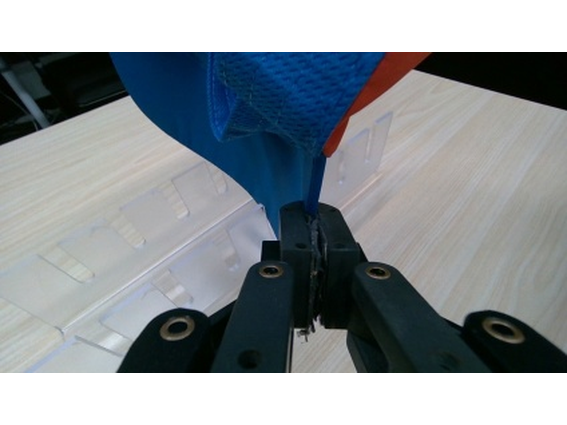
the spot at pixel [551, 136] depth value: 33cm.
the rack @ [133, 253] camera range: 21cm.
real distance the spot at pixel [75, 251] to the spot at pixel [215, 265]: 9cm.
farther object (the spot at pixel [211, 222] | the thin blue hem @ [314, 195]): The spot at pixel [211, 222].
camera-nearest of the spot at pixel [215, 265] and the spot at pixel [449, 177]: The spot at pixel [215, 265].
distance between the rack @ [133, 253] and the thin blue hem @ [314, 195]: 17cm.
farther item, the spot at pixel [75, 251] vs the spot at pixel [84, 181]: The spot at pixel [84, 181].
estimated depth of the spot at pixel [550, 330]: 19cm.
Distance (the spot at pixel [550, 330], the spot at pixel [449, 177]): 15cm.
